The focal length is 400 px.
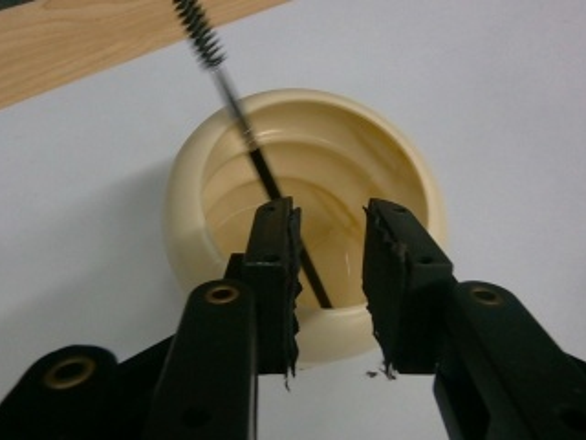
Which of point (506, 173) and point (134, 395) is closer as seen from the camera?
point (134, 395)

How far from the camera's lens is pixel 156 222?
22.0 cm

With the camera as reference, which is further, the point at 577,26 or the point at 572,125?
the point at 577,26

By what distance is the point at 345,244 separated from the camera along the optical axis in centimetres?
22.6

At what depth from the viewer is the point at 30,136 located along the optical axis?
0.226 m

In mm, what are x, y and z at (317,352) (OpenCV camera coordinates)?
(8, 42, 126)

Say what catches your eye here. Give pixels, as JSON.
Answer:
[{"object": "thin black bristle brush", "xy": [220, 76]}]

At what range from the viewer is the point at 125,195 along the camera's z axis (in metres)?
0.223

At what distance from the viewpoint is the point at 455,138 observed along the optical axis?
0.928ft

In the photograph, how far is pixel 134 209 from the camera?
220 millimetres

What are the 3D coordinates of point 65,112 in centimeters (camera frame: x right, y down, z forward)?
(-13.6, -6.4, 23.5)

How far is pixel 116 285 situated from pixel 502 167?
26.1 centimetres

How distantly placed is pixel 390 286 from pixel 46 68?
28.8 cm

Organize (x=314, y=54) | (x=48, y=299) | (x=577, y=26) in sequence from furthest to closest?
(x=577, y=26)
(x=314, y=54)
(x=48, y=299)

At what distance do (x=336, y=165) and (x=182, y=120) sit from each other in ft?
0.381

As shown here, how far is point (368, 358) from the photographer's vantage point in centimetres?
21.3

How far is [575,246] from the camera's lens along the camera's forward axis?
0.874 ft

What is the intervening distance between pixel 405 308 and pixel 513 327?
0.065ft
